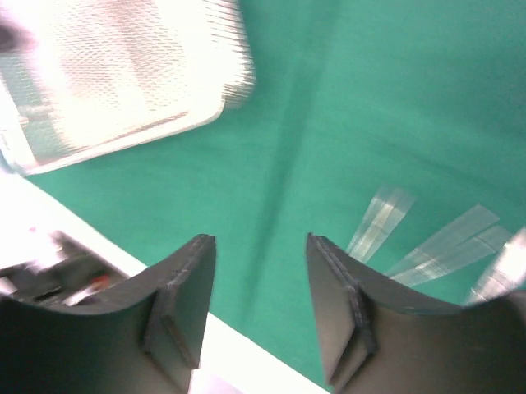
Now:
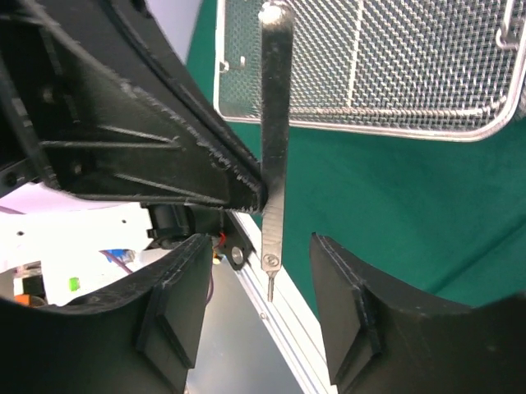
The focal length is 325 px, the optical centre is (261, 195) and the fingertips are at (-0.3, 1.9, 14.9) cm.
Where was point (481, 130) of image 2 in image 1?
[208, 118]
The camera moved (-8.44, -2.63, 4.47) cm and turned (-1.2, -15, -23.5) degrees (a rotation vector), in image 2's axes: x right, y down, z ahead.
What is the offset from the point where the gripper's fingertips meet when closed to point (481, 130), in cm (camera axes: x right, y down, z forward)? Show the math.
Match in image 1: (208, 118)
Lens distortion: small
Corrected for the turn = (208, 118) rotated by (1.2, 15, 23.5) degrees = (328, 113)
Disparity in x = 328 − 481 = -153 px
Pixels from centre = 328 − 261 = 67 px
Depth = (focal length × move right − pixels from centre × move ahead) / disparity = (325 × (-8.44) − 67 × 4.47) / (-153) = (-2743 − 299.49) / (-153) = -3042.49 / (-153) = 19.9 cm
Right of the camera ≈ 13.7 cm
Down from the camera ≈ -4.0 cm
Offset = (right, down, depth) − fingertips = (13.7, -4.0, 19.9) − (-0.3, 1.9, 14.9) = (14.0, -5.9, 5.0) cm
Would the fingertips close on that exact spot? no
